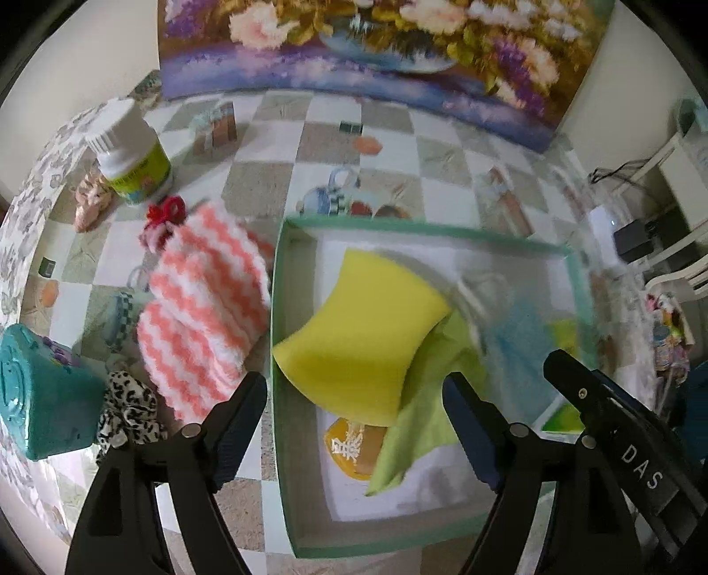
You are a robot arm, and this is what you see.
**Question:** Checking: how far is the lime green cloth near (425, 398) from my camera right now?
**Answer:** Roughly 6.4 inches.

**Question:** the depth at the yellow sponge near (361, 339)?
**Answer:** Roughly 5.8 inches.

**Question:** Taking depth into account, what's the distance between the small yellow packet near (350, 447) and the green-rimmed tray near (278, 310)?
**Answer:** Roughly 3.7 inches.

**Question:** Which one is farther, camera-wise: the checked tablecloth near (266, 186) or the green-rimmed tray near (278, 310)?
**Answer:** The checked tablecloth.

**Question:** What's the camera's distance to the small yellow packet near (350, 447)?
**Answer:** Roughly 5.9 inches.

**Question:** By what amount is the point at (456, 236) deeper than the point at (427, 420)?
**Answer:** Roughly 1.5 inches.

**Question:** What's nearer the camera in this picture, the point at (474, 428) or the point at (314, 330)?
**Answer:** The point at (474, 428).

